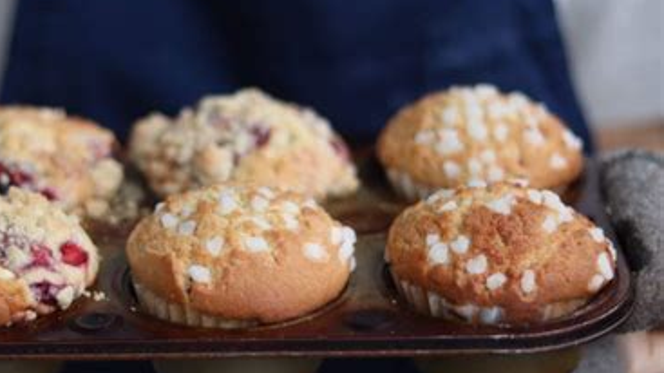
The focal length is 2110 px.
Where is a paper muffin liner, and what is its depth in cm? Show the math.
Pixel: (473, 310)
Edges: (397, 290), (583, 305)
Size in pixels = sqrt((583 - 397)**2 + (305 - 290)**2) = 187 px
Physical size ~ 6.6 cm
Distance = focal length * physical size / size in pixels = 2110 * 6.6 / 187 = 74.5 cm
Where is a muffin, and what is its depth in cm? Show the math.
Pixel: (498, 256)
Edges: (386, 250), (616, 259)
Size in pixels = sqrt((616 - 386)**2 + (259 - 250)**2) = 230 px
Physical size ~ 8.1 cm
Distance = focal length * physical size / size in pixels = 2110 * 8.1 / 230 = 74.3 cm
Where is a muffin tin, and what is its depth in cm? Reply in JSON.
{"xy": [306, 335], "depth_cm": 71.9}
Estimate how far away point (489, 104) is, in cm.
85.0
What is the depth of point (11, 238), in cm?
75.5
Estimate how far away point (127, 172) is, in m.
0.87
